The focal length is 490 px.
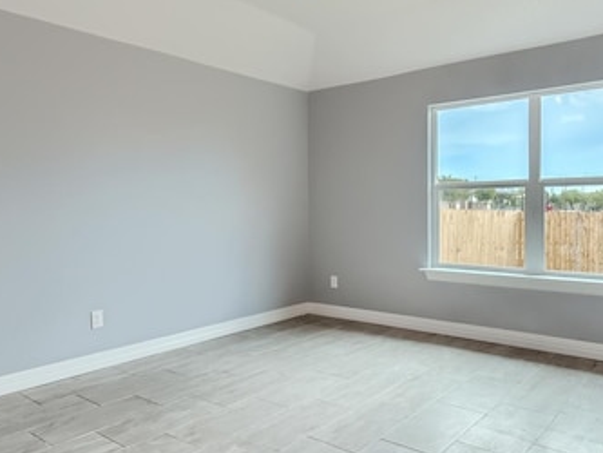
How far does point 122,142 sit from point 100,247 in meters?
0.81

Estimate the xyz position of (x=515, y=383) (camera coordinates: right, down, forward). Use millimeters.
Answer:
(1401, 1020, 3133)

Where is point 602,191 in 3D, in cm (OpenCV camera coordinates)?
(229, -27, 360)

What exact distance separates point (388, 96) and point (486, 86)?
0.95 meters

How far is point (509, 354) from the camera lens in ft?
12.2

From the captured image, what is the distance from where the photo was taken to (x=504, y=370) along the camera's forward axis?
133 inches

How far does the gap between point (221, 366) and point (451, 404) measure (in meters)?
1.65

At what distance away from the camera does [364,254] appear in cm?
488

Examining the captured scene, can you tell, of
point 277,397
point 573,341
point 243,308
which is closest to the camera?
point 277,397

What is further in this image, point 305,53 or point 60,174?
point 305,53

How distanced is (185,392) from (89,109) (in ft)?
6.86

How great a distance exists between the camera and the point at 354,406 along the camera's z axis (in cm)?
286

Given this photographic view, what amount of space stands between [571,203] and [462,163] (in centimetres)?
97

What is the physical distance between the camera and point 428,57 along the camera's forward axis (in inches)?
168

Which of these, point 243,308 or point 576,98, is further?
point 243,308

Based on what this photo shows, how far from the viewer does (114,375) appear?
3.47 m

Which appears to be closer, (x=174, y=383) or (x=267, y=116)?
(x=174, y=383)

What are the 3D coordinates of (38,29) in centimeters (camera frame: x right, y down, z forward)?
(-173, -130, 327)

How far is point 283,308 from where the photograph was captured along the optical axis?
16.6ft

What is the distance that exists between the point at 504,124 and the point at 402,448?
290cm

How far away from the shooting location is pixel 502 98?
4051 mm

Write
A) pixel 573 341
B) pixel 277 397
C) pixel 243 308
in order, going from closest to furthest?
pixel 277 397 → pixel 573 341 → pixel 243 308

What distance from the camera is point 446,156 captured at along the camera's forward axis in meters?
4.44
